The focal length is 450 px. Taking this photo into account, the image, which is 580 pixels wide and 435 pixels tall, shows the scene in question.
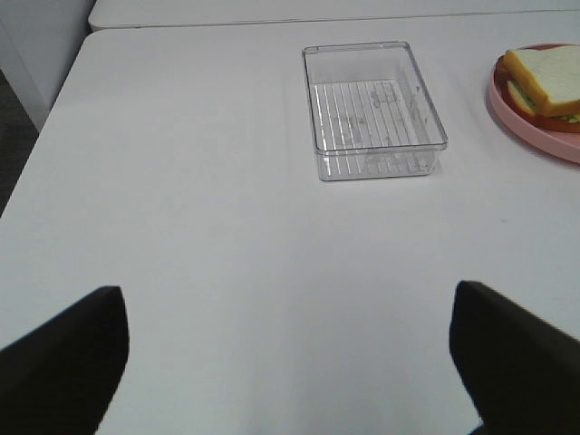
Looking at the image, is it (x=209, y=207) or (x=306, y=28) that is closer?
(x=209, y=207)

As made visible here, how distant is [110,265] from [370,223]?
250mm

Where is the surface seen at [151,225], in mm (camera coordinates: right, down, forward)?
(-135, 27, 445)

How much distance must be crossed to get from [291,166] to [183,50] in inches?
11.01

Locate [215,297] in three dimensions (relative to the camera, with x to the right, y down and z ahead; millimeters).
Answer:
(-64, 87, 392)

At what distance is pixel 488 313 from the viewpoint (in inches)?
4.00

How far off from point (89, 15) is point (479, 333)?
77.2 cm

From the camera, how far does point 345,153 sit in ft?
1.487

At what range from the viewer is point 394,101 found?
565 millimetres

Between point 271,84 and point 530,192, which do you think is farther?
point 271,84

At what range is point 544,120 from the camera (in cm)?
50.4

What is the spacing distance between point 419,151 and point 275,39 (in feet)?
1.048

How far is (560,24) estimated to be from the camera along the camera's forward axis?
0.673 m

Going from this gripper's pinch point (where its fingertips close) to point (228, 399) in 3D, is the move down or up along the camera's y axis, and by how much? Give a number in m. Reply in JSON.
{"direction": "down", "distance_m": 0.119}

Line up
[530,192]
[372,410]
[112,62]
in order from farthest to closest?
[112,62] > [530,192] > [372,410]

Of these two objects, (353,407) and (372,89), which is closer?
(353,407)

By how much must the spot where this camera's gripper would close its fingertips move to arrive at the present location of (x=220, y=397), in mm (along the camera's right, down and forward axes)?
(-51, 118, 217)

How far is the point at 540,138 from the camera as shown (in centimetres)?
48.5

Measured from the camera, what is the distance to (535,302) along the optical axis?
38.4 centimetres

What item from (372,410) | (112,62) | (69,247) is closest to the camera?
(372,410)

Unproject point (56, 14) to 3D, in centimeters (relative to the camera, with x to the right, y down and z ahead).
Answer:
(-31.3, -24.7, 61.1)

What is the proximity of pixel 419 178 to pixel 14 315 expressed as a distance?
404 mm

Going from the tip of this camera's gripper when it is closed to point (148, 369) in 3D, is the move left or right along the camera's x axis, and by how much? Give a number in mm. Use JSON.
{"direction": "left", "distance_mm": 109}

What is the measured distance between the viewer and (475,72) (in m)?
0.600

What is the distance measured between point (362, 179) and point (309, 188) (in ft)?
0.190

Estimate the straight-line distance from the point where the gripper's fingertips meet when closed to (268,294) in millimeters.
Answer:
278

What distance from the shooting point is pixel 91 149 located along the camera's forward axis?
1.695 ft
